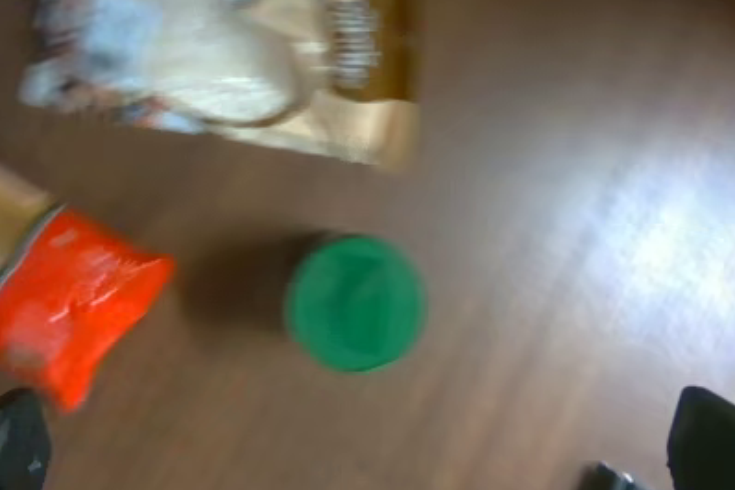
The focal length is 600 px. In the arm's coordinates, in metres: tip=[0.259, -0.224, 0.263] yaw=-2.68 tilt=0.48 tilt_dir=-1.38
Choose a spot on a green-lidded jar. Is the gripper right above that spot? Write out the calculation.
Green-lidded jar: pixel (355, 302)
Where the gripper would land: (309, 287)
Error right in the image ≈ 0.022 m
Error up in the image ≈ -0.007 m
Image right, in the arm's axes = (cos(yaw), sin(yaw)) = (cos(-2.68), sin(-2.68)) = (-0.895, -0.445)
Image up, in the arm's axes = (-sin(yaw), cos(yaw)) = (0.445, -0.895)
Move = error right * image right + error up * image up = 0.022 * (-0.895, -0.445) + (-0.007) * (0.445, -0.895) = (-0.023, -0.004) m
Target = tip + move = (0.259, -0.224) + (-0.023, -0.004) = (0.236, -0.228) m
Length of the move = sqrt((-0.023)^2 + (-0.004)^2) = 0.023 m
Lined up (within 0.02 m)? 0.023 >= 0.02, so no
